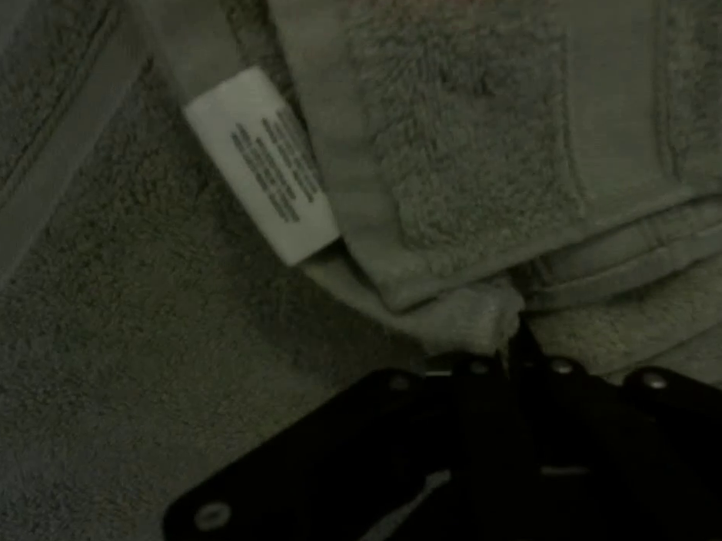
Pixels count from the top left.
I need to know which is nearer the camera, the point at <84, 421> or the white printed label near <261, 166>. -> The white printed label near <261, 166>
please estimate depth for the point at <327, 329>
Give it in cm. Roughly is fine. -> 18 centimeters
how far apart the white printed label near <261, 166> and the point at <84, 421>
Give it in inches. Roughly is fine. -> 4 inches
